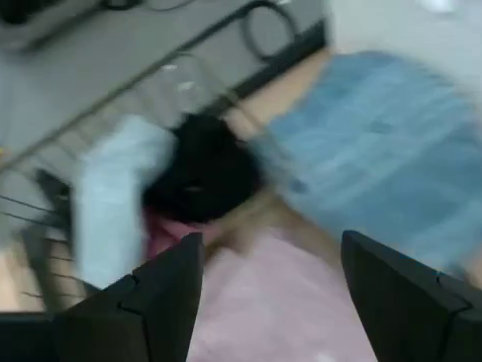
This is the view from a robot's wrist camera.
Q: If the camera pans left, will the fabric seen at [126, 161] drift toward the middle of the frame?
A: yes
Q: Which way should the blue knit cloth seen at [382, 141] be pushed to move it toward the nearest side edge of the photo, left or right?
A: right
